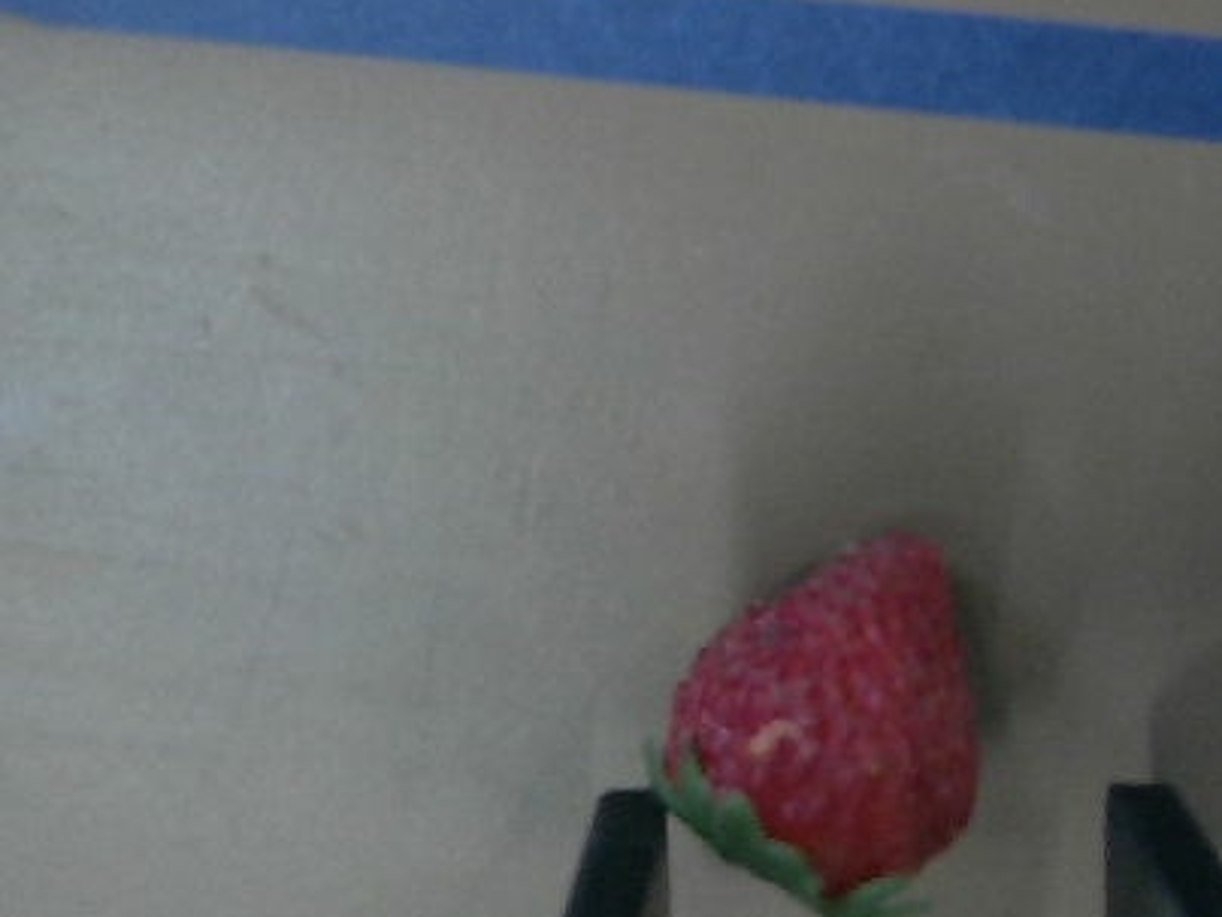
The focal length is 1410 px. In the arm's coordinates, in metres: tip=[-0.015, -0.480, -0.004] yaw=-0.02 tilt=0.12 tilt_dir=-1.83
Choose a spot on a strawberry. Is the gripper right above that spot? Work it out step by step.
Strawberry: pixel (818, 758)
Going straight down, the gripper lands at: (885, 867)
Offset right in the picture ≈ -0.007 m
Offset up in the picture ≈ 0.026 m
Picture right, in the arm's axes = (cos(yaw), sin(yaw)) = (cos(-0.02), sin(-0.02)) = (1.000, -0.020)
Picture up, in the arm's axes = (-sin(yaw), cos(yaw)) = (0.020, 1.000)
Move = offset right × picture right + offset up × picture up = -0.007 × (1.000, -0.020) + 0.026 × (0.020, 1.000) = (-0.006, 0.026) m
New position = tip + move = (-0.015, -0.480) + (-0.006, 0.026) = (-0.021, -0.454) m
Length of the move = √((-0.006)² + 0.026²) = 0.027 m
Lined up (within 0.02 m)? 0.027 ≥ 0.02, so no
